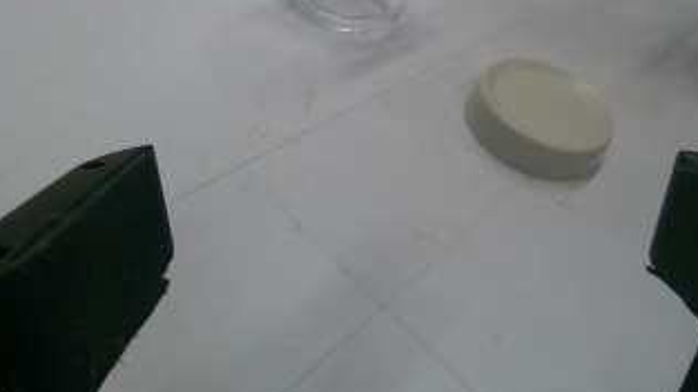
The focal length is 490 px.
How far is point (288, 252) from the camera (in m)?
0.199
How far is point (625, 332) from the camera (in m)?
0.210
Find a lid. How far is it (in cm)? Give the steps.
Pixel: (540, 116)
Edge pixels: (474, 87), (605, 153)
Span in pixels = sqrt((605 - 474)^2 + (153 - 87)^2) = 147 px
Physical span ≈ 7.9 cm
Depth = focal length * physical span / span in pixels = 490 * 7.9 / 147 = 26.3 cm
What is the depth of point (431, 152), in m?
0.256
